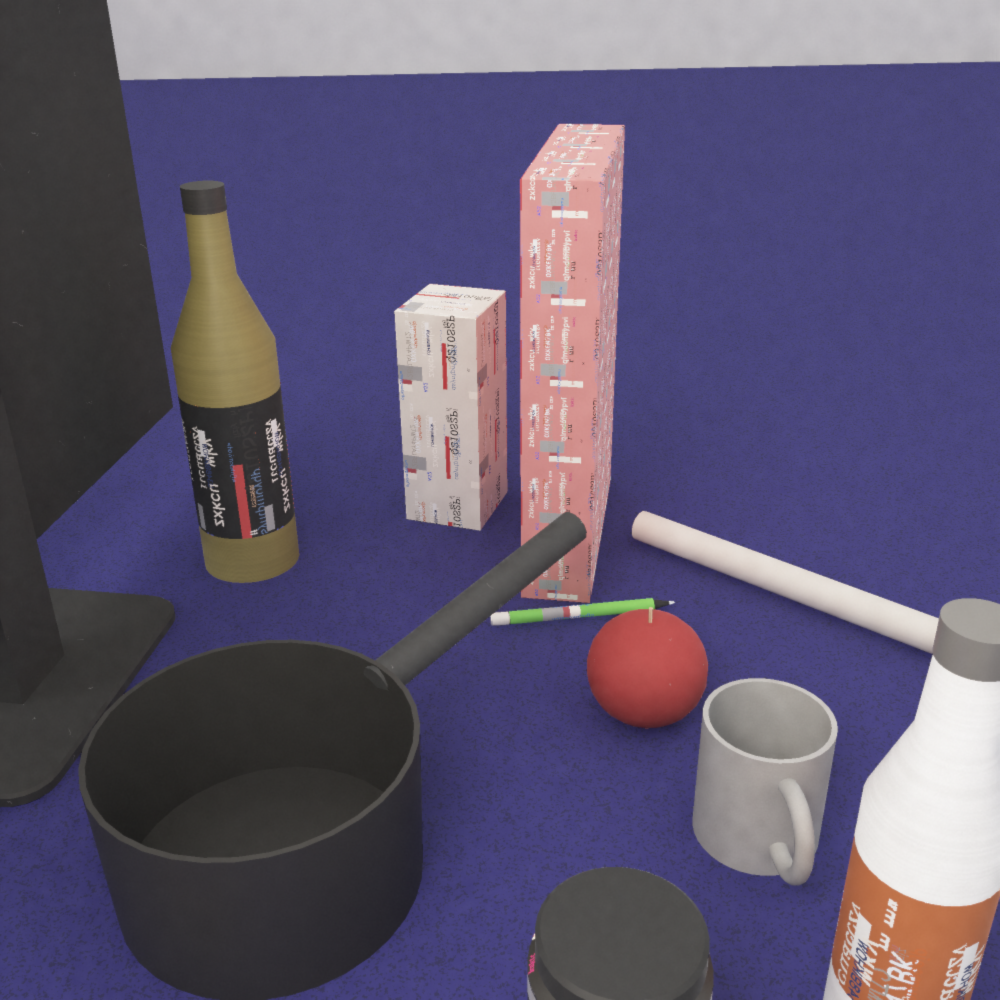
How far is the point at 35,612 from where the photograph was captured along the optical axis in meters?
0.73

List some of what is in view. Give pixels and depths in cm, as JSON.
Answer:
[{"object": "bottle", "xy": [929, 832], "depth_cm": 42.7}, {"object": "pot", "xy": [272, 786], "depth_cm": 65.9}]

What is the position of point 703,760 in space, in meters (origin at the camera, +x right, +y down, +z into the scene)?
(0.111, 0.142, 0.599)

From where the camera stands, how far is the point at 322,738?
662 millimetres

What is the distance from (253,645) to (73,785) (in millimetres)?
152

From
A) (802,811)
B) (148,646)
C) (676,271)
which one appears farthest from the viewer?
(676,271)

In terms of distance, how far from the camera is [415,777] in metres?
0.56

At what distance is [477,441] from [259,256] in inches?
37.08

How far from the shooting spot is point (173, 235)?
1.82 m

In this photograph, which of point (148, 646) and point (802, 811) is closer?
point (802, 811)

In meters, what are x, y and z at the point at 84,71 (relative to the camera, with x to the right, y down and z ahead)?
(-0.303, -0.312, 0.800)

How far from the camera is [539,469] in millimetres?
791

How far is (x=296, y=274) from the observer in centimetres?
161.7

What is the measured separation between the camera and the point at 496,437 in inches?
37.15

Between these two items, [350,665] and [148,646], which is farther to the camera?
[148,646]

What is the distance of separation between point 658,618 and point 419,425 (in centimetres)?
30.4

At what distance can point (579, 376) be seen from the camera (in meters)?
0.75

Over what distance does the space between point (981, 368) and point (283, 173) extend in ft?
4.93
